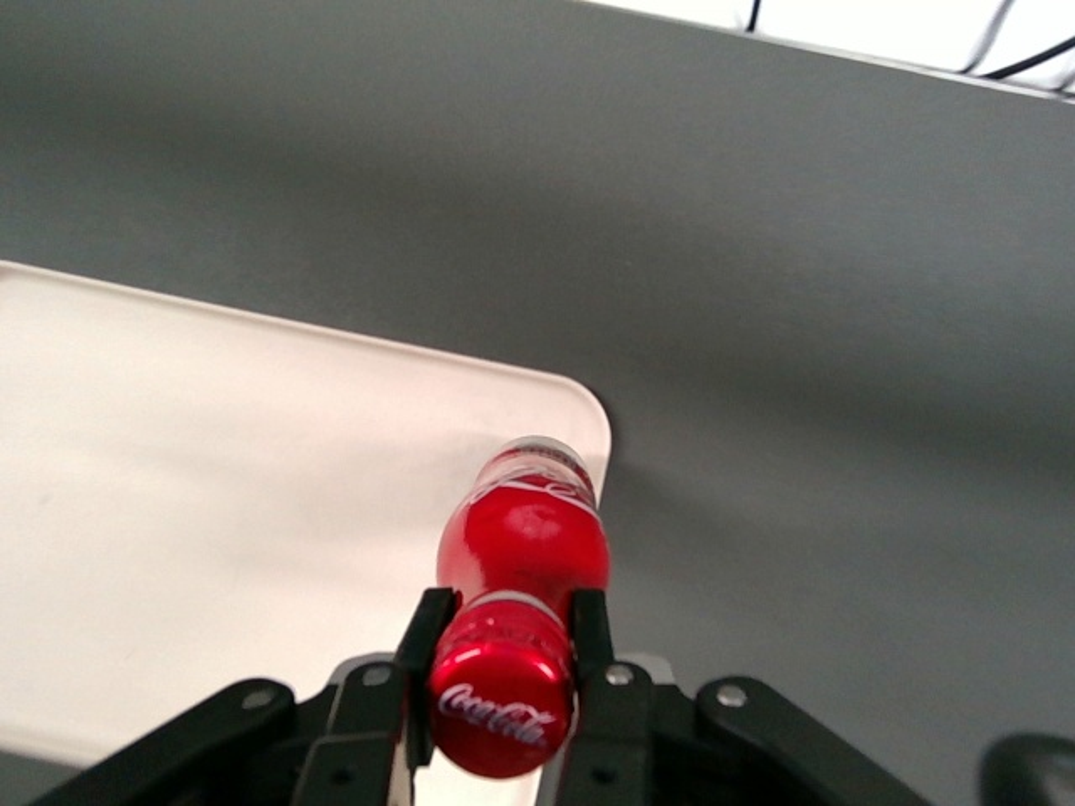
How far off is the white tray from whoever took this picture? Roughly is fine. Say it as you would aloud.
Thirty-five centimetres.
